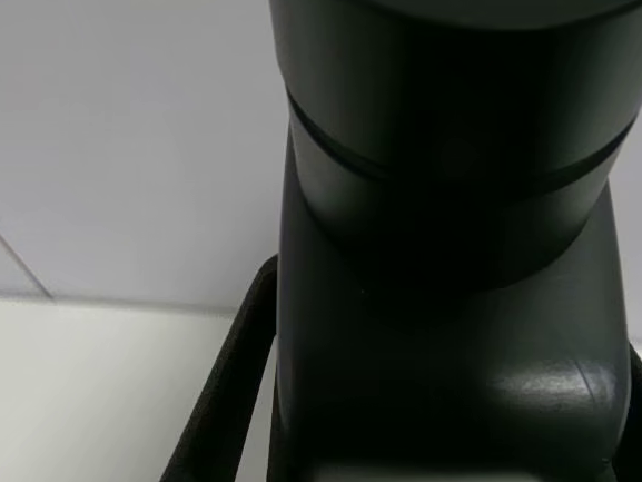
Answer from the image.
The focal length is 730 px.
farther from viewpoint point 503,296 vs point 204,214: Point 204,214.
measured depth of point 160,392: 35.5cm.
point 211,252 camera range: 31.9cm.
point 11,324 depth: 39.8cm.
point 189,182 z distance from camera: 28.1cm.
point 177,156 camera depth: 26.9cm.
